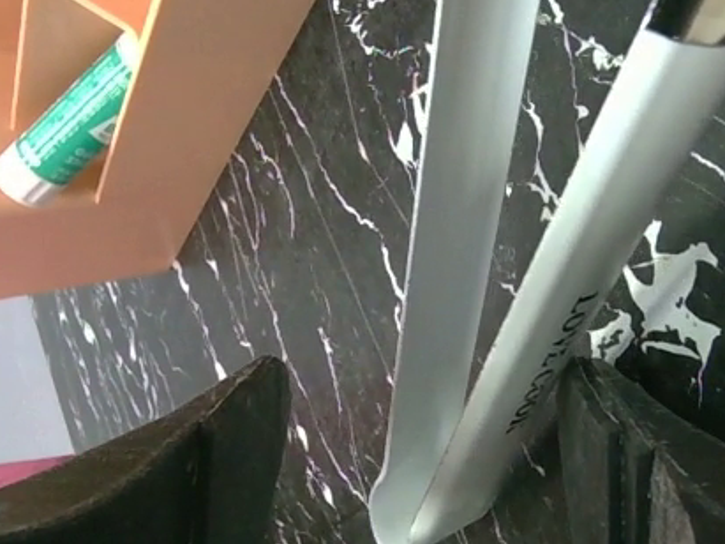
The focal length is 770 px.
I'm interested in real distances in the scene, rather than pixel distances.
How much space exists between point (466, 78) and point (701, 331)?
0.190 ft

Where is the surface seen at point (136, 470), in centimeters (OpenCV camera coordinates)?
(-2.5, 2.3, 9.1)

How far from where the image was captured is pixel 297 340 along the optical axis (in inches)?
10.31

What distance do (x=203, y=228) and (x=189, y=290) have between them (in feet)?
0.14

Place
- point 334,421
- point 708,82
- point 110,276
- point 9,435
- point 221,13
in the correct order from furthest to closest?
point 9,435 → point 110,276 → point 334,421 → point 221,13 → point 708,82

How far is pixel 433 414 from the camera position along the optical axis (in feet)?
0.55

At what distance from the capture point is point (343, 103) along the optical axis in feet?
0.69

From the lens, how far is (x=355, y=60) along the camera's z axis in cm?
20.1

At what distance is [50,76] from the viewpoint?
248 millimetres

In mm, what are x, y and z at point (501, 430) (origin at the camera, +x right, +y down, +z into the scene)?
(28, 32, 151)

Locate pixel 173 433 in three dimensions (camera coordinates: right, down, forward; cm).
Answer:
(-2.4, 2.1, 10.4)

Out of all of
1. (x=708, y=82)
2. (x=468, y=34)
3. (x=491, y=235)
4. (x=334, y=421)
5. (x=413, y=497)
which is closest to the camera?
(x=708, y=82)

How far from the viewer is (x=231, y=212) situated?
289mm

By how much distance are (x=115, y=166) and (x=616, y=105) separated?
19.7 cm

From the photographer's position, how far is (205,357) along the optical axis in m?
0.34

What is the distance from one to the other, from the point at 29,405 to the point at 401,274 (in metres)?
0.60

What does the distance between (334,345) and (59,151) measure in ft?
0.34

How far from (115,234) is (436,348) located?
18.9 centimetres

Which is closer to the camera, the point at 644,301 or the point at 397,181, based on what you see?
the point at 644,301

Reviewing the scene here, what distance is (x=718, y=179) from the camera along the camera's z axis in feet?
0.38

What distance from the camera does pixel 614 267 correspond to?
118 mm

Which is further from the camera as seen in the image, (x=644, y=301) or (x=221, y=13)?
(x=221, y=13)

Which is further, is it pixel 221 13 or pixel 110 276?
pixel 110 276
